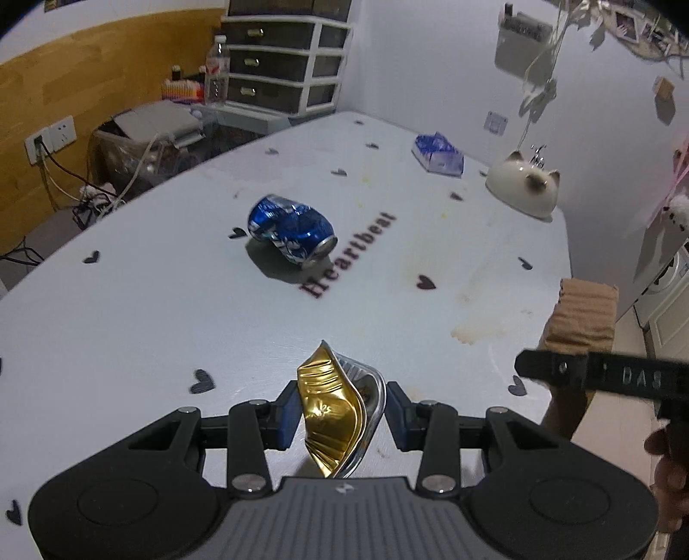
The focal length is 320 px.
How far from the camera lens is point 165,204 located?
0.42 m

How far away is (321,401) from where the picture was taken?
0.449 ft

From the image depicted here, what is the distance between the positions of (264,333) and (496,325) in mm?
283

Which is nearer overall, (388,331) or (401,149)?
(388,331)

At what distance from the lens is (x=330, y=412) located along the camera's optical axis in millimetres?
135

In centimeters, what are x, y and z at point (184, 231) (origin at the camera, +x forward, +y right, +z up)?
(39.1, -21.7, 11.3)

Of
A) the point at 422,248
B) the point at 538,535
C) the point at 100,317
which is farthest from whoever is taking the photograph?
the point at 422,248

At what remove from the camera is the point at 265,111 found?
0.72 m

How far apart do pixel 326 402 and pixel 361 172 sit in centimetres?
54.0

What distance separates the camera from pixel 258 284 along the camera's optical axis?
35.5 centimetres

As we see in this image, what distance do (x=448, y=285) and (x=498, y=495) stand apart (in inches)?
14.98

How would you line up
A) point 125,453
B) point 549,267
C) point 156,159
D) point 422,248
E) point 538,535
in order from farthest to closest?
point 156,159 > point 549,267 > point 422,248 > point 125,453 > point 538,535

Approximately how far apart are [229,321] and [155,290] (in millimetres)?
103

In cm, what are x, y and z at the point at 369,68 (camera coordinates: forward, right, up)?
(73.9, 7.7, 72.0)

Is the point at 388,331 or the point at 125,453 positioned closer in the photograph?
the point at 125,453

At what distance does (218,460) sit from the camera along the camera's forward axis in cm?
22.9

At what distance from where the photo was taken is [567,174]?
648 millimetres

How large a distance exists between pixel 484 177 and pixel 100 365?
84.8 cm

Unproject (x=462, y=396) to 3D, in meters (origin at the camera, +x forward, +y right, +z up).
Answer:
(0.307, 0.123, -0.084)

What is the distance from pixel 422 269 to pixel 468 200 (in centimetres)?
28.1

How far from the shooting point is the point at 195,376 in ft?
0.89

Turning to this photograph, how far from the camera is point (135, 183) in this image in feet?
2.12

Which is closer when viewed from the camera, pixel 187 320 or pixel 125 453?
pixel 125 453
